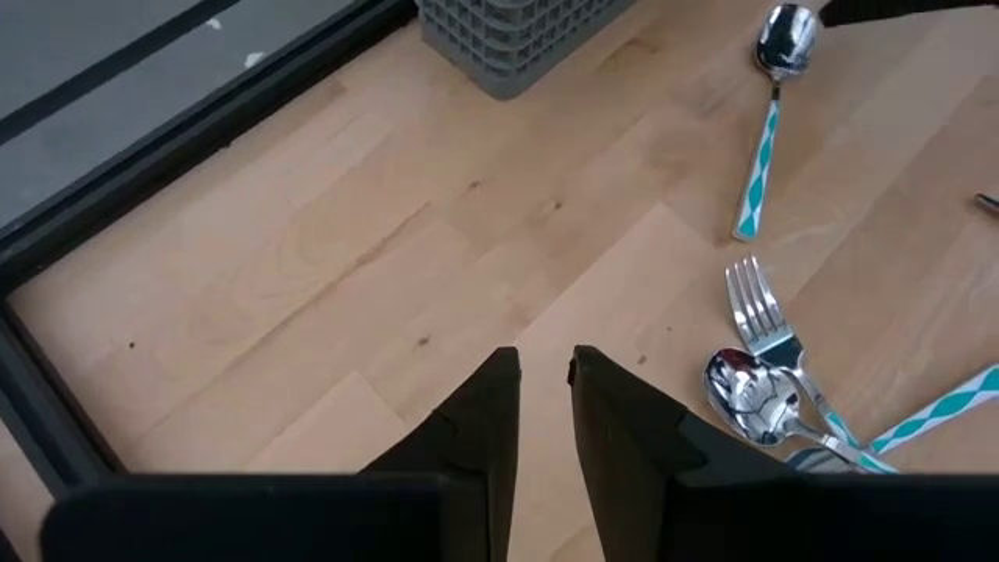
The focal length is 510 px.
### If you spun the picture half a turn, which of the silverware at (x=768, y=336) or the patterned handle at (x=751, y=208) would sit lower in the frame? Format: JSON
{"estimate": "the patterned handle"}

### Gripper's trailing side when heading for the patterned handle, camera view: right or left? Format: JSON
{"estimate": "left"}

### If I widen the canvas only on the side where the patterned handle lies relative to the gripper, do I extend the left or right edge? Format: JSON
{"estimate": "right"}

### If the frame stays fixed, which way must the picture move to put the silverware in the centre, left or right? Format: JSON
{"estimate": "left"}

